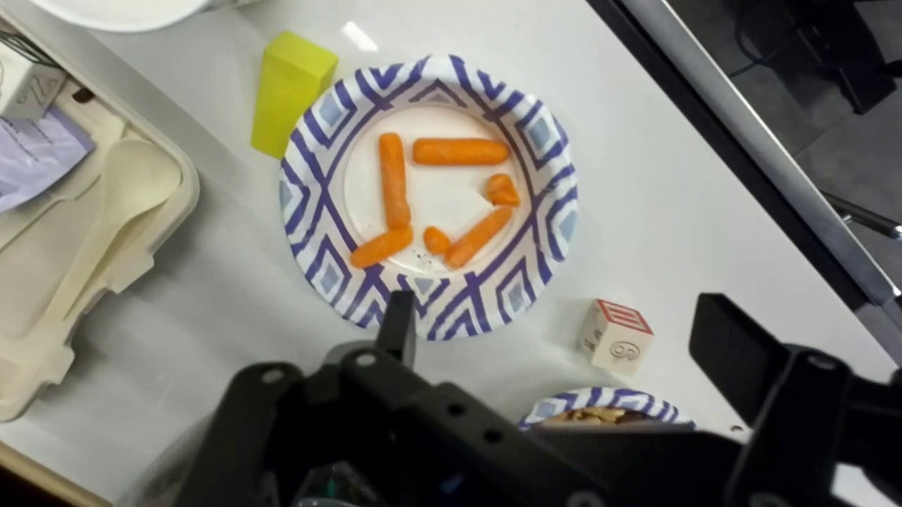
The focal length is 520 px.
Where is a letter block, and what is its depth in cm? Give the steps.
Position in the image: (616, 339)
Edges: (583, 323), (645, 352)
Span in the image = sqrt((645 - 583)^2 + (352 - 323)^2) = 68 px
True span: about 3.9 cm
Depth = focal length * true span / span in the image = 520 * 3.9 / 68 = 29.8 cm
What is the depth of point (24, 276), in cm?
30.2
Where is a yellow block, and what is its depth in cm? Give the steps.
Position in the image: (292, 91)
Edges: (256, 148), (310, 41)
Span in the image = sqrt((310 - 256)^2 + (148 - 41)^2) = 120 px
True span: about 6.3 cm
Depth = focal length * true span / span in the image = 520 * 6.3 / 120 = 27.3 cm
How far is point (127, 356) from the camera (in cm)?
34.0
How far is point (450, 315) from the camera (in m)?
0.288
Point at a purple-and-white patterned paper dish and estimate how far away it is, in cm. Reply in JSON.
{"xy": [553, 170], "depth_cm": 25.2}
